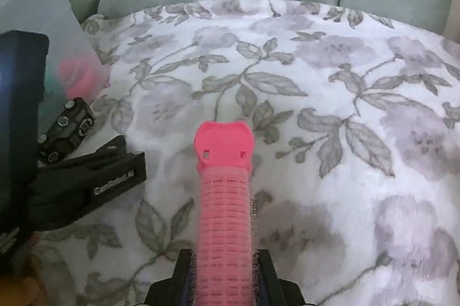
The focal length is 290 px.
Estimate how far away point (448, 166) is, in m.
0.15
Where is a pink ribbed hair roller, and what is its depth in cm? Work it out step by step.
Position in the image: (224, 255)
Endpoints: (197, 245), (253, 245)
Apparent size = 253 - 197 = 56 px
Actual size: about 2.1 cm
Depth = focal length * actual size / apparent size = 290 * 2.1 / 56 = 10.9 cm
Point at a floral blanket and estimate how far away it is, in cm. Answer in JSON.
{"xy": [379, 152], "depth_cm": 17.2}
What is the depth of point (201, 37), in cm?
29.9
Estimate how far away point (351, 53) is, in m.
0.23
